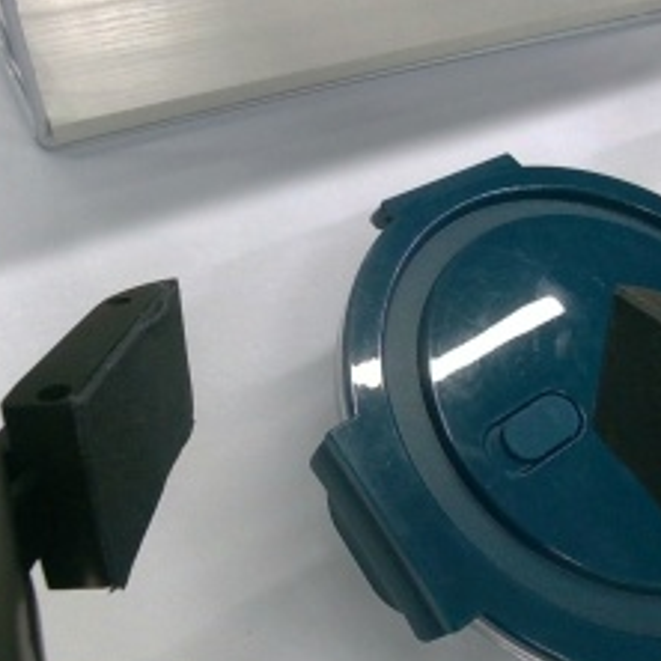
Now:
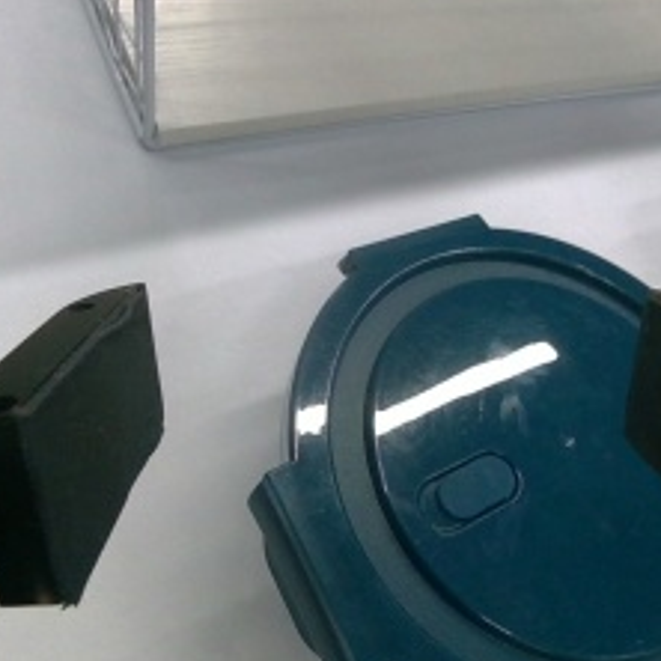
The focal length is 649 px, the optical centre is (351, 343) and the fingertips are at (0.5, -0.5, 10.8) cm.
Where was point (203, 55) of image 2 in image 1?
[99, 38]
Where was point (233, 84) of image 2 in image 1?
[134, 67]
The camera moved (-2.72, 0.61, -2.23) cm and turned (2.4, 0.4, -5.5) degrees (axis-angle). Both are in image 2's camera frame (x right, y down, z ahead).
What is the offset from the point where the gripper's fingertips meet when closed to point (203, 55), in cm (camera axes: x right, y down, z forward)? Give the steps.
In image 1: (99, 38)
Lens distortion: small
Without the rotation = (99, 38) rotated by (-2.4, -0.4, 5.5) degrees = (127, 47)
Disparity in x = 127 - 203 = -76 px
Pixels from centre = 127 - 351 = -224 px
Depth = (focal length * move right - pixels from centre * move ahead) / disparity = (649 * (-2.72) - (-224) * (-2.23)) / (-76) = (-1765.28 - 499.52) / (-76) = -2264.8 / (-76) = 29.8 cm
Right of the camera: about -6.9 cm
Down from the camera: about -13.4 cm
Offset = (right, down, depth) - fingertips = (-6.9, -13.4, 29.8) - (0.5, -0.5, 10.8) = (-7.4, -12.9, 19.0) cm
Would closing now pinch that exact spot? no
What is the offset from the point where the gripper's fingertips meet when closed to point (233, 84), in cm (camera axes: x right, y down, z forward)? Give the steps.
In image 1: (134, 67)
Lens distortion: small
Without the rotation = (134, 67) rotated by (-2.4, -0.4, 5.5) degrees = (159, 79)
Disparity in x = 159 - 233 = -74 px
Pixels from centre = 159 - 351 = -192 px
Depth = (focal length * move right - pixels from centre * move ahead) / disparity = (649 * (-2.72) - (-192) * (-2.23)) / (-74) = (-1765.28 - 428.16) / (-74) = -2193.44 / (-74) = 29.6 cm
Right of the camera = (x - centre x) * depth / focal length = (233 - 351) * 29.6 / 649 = -5.4 cm
Down from the camera = (y - centre y) * depth / focal length = (84 - 343) * 29.6 / 649 = -11.8 cm
Offset = (right, down, depth) - fingertips = (-5.4, -11.8, 29.6) - (0.5, -0.5, 10.8) = (-5.9, -11.3, 18.8) cm
Would closing now pinch that exact spot? no
